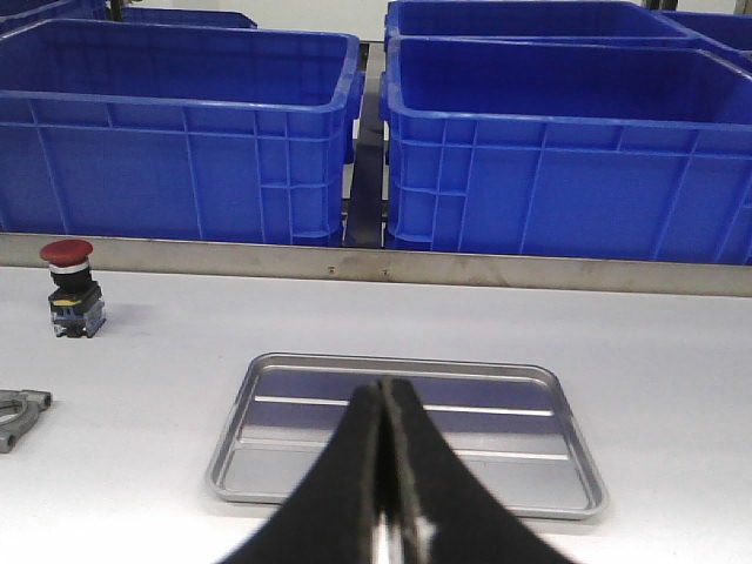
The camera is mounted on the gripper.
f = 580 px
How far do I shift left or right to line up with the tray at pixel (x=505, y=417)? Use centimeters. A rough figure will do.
9 centimetres right
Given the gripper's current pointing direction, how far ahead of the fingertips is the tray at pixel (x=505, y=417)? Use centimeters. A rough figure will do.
About 25 centimetres
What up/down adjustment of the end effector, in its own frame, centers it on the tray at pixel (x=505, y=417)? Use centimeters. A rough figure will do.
17 centimetres down
